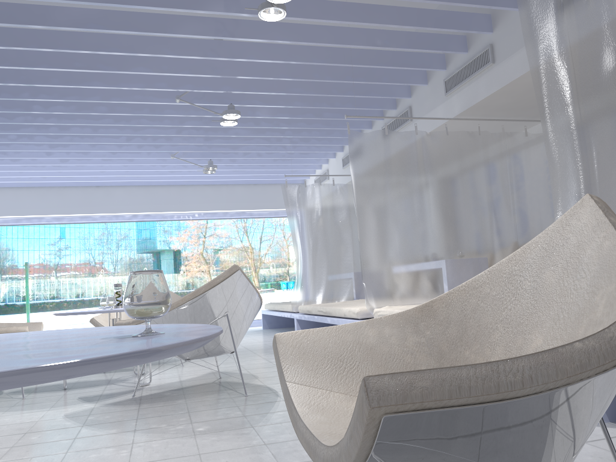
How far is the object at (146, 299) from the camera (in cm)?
76.9
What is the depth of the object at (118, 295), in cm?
397.6
